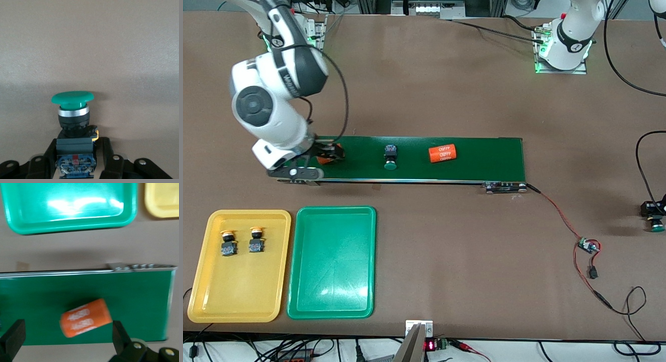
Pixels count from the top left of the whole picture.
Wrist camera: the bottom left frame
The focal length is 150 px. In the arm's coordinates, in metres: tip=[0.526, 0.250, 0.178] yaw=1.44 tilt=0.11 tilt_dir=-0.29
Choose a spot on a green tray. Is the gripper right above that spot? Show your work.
Green tray: at (67, 204)
Going straight down, the gripper lands at: (74, 288)
Gap right in the picture ≈ -0.015 m
Gap up in the picture ≈ 0.158 m
Picture right, in the arm's axes = (cos(yaw), sin(yaw)) = (cos(1.44), sin(1.44)) = (0.130, 0.991)
Picture up, in the arm's axes = (-sin(yaw), cos(yaw)) = (-0.991, 0.130)
Move = gap right × picture right + gap up × picture up = -0.015 × (0.130, 0.991) + 0.158 × (-0.991, 0.130) = (-0.159, 0.006) m
Goal = tip + move = (0.526, 0.250) + (-0.159, 0.006) = (0.367, 0.256) m
Distance to move = √((-0.159)² + 0.006²) = 0.159 m
Lined up (within 0.02 m)? 0.159 ≥ 0.02, so no
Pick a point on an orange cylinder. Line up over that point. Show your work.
Orange cylinder: at (86, 317)
Going straight down, the gripper lands at: (74, 288)
Gap right in the picture ≈ 0.020 m
Gap up in the picture ≈ -0.032 m
Picture right, in the arm's axes = (cos(yaw), sin(yaw)) = (cos(1.44), sin(1.44)) = (0.130, 0.991)
Picture up, in the arm's axes = (-sin(yaw), cos(yaw)) = (-0.991, 0.130)
Move = gap right × picture right + gap up × picture up = 0.020 × (0.130, 0.991) + (-0.032) × (-0.991, 0.130) = (0.034, 0.016) m
Goal = tip + move = (0.526, 0.250) + (0.034, 0.016) = (0.560, 0.266) m
Distance to move = √(0.034² + 0.016²) = 0.038 m
Lined up already (within 0.02 m)? 0.038 ≥ 0.02, so no
